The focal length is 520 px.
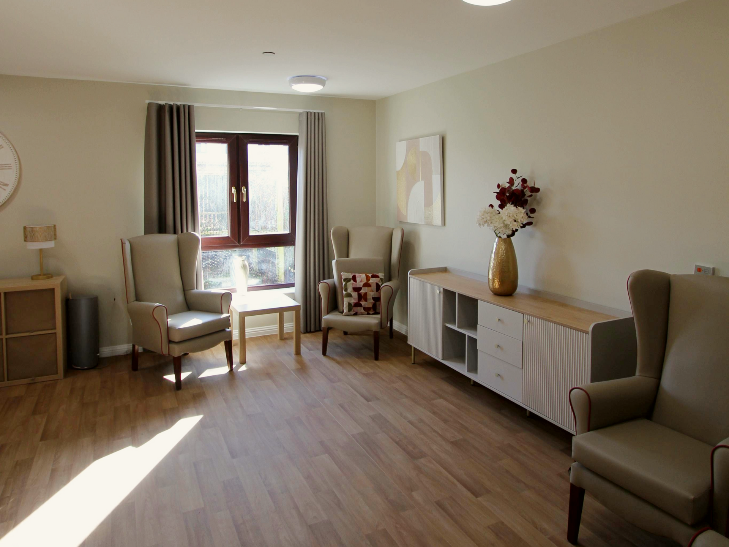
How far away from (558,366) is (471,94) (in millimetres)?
2329

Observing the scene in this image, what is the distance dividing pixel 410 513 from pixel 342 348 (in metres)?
2.63

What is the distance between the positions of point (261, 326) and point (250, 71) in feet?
8.32

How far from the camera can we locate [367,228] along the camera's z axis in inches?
212

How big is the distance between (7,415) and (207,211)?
244 cm

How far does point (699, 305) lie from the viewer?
237cm

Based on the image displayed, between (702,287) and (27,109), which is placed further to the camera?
(27,109)

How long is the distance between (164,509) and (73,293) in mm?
2853

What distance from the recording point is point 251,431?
3.32m

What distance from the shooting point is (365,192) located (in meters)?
5.81

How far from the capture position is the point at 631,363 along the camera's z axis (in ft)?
9.44

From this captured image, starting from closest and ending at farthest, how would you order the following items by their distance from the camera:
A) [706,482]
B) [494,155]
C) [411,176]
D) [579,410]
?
[706,482] → [579,410] → [494,155] → [411,176]

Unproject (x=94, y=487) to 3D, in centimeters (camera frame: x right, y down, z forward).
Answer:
(-140, 111, 271)

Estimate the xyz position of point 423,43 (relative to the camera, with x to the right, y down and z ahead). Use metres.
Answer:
(0.38, -1.50, 3.41)

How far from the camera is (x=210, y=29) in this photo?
10.1 ft

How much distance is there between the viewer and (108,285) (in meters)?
4.75

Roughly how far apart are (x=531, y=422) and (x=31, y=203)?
4.33 metres

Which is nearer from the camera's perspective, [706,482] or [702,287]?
[706,482]

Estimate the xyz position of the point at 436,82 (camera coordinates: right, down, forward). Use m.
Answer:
(0.64, -1.69, 4.64)

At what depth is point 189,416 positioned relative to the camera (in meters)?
3.55

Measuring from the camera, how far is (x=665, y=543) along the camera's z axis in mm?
2246

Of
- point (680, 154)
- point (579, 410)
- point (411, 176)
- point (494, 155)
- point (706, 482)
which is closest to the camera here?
point (706, 482)

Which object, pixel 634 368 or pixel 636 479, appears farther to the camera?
pixel 634 368
